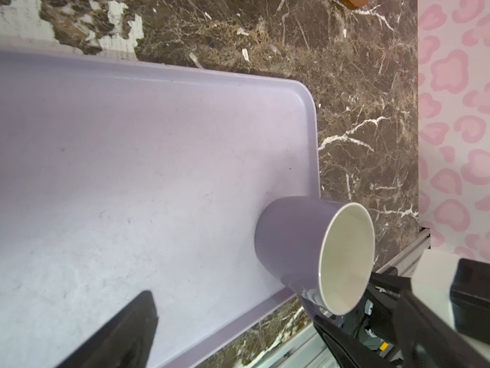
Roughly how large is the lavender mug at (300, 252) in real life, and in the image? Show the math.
Actual span: about 11.6 cm
Edges: (254, 246), (374, 263)
Span in pixels = sqrt((374 - 254)^2 + (263 - 246)^2) = 121 px
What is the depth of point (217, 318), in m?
0.227
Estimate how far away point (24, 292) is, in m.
0.144
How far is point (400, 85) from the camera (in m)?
0.496
